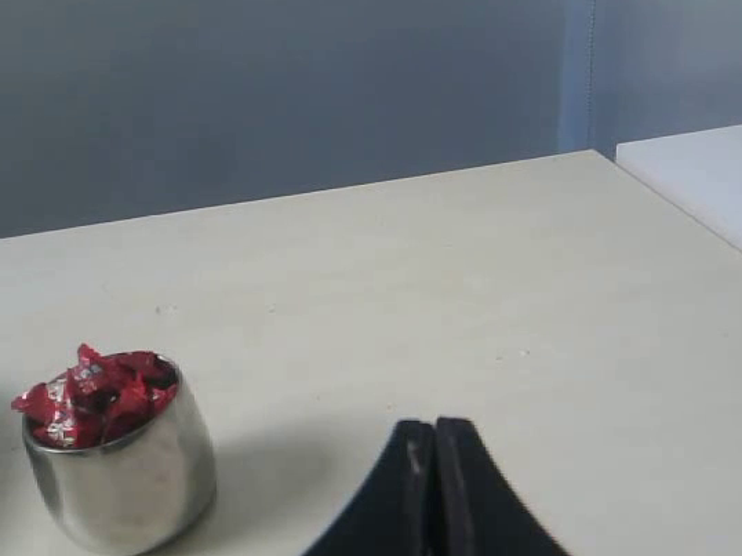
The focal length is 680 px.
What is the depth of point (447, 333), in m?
0.47
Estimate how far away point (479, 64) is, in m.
0.82
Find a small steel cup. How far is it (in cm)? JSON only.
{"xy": [124, 494], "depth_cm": 30.3}
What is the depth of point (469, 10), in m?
0.79
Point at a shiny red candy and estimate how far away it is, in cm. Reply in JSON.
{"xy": [97, 403], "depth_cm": 30.3}
